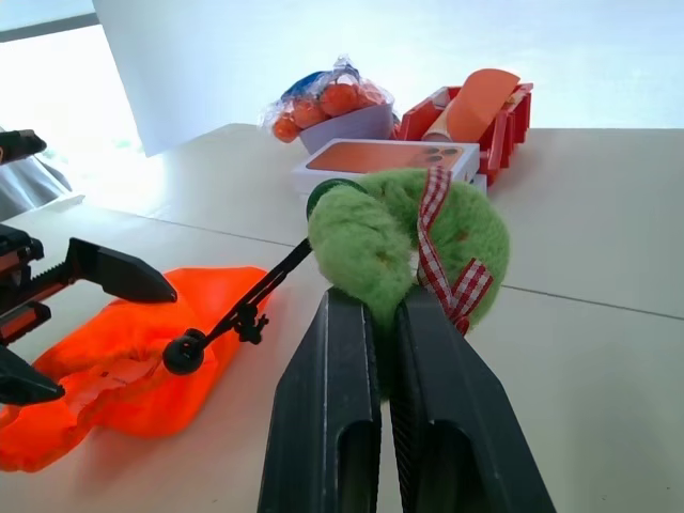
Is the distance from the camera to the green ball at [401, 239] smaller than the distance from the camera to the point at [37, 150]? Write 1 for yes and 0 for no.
1
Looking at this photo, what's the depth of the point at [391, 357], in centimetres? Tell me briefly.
Roughly 7.9 cm.
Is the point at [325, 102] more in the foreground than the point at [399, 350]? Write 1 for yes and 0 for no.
0
